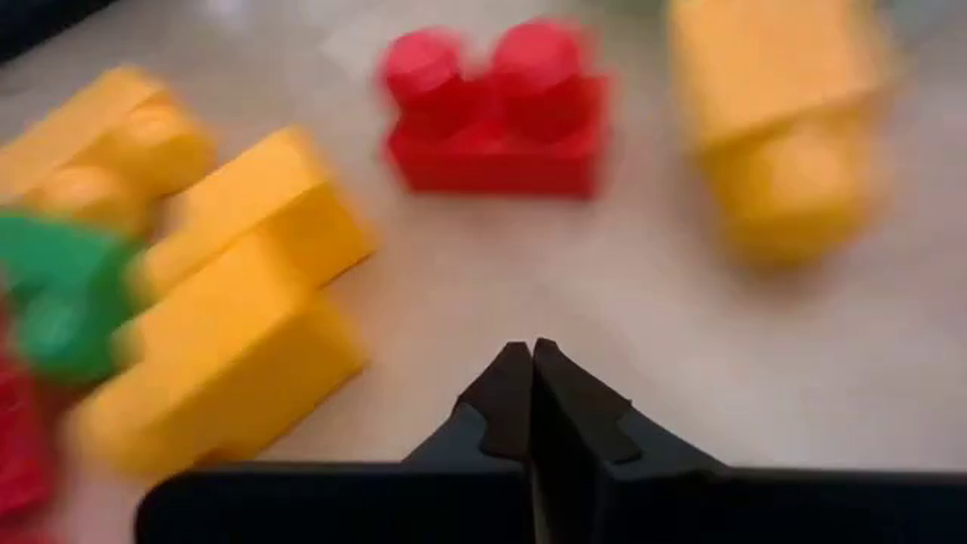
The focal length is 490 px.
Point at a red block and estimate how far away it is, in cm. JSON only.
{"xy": [499, 130], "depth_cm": 13.2}
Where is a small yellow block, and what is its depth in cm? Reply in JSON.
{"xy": [123, 130], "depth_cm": 17.1}
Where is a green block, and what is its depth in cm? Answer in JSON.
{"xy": [65, 262], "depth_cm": 13.5}
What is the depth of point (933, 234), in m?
0.109
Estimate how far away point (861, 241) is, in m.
0.112
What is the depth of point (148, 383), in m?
0.105
